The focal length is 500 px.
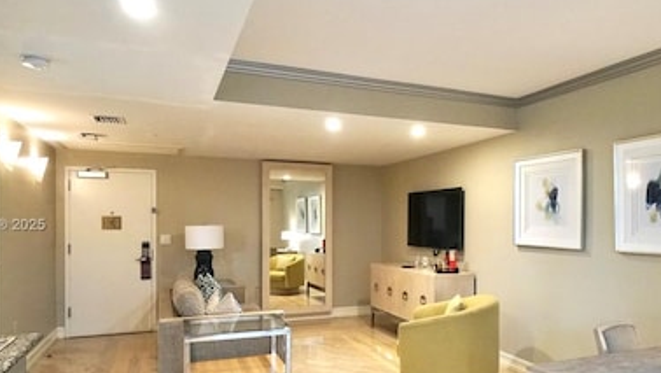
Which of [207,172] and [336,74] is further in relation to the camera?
[207,172]

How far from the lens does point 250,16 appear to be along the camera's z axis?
2842 millimetres

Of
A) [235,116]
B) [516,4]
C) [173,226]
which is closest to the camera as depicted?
[516,4]

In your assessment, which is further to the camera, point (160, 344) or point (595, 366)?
point (160, 344)

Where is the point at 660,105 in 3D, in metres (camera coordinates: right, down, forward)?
(2.19, -0.53, 3.16)

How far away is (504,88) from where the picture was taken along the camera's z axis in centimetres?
412

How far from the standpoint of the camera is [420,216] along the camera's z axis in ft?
19.8

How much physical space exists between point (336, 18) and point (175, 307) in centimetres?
289

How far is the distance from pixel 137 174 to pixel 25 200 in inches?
61.5

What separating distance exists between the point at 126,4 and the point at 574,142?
3.25 m

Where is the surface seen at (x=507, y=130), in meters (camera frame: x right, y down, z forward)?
(1.63, -0.51, 4.47)

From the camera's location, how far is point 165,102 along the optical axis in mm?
3792

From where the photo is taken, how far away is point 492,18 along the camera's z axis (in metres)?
2.74

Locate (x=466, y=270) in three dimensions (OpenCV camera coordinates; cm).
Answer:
(145, 90, 515)

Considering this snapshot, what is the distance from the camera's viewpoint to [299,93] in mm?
3859

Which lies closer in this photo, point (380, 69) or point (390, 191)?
point (380, 69)

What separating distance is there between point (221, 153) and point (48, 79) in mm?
3124

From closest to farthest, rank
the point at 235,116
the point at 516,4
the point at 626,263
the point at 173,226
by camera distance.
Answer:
the point at 516,4, the point at 626,263, the point at 235,116, the point at 173,226

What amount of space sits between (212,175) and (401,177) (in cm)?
251

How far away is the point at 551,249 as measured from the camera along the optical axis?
402cm

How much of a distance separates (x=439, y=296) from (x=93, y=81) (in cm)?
351

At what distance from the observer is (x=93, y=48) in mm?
2721

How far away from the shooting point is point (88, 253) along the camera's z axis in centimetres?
618
